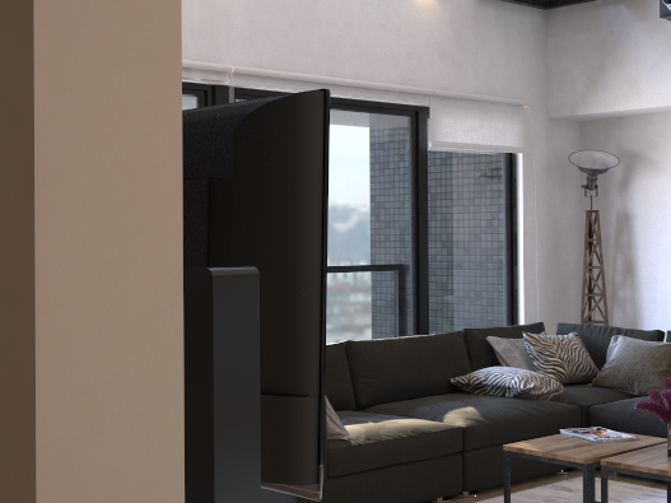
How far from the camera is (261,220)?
2.12 m

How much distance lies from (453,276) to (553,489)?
2056mm

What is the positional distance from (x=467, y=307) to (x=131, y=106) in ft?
22.3

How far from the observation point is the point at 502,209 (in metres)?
7.77

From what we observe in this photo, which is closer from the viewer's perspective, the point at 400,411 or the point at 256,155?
the point at 256,155

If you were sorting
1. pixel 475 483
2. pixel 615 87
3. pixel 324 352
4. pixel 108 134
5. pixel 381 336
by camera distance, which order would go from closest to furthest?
pixel 108 134 < pixel 324 352 < pixel 475 483 < pixel 381 336 < pixel 615 87

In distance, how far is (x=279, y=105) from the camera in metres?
2.10

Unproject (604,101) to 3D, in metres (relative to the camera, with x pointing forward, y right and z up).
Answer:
(7.67, 1.77, 1.00)

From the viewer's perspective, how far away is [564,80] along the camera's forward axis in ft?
25.9

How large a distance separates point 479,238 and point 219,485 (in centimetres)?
635

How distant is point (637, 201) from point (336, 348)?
3.03 metres

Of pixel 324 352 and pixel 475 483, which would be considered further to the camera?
pixel 475 483

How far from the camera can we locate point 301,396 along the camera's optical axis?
208 centimetres

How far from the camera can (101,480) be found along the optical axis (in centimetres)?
79

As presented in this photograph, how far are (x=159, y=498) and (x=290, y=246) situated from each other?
128cm

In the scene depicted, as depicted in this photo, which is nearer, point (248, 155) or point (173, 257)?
point (173, 257)

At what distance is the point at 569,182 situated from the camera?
8174 mm

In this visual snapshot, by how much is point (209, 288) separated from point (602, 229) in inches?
280

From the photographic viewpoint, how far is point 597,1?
25.2ft

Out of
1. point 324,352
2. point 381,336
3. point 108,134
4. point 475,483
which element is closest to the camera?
point 108,134

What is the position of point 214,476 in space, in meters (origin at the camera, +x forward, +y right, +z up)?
(1.34, -0.14, -0.27)

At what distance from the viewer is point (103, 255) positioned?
79 cm

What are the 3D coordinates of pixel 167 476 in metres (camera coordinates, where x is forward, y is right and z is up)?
(0.83, -0.12, -0.17)
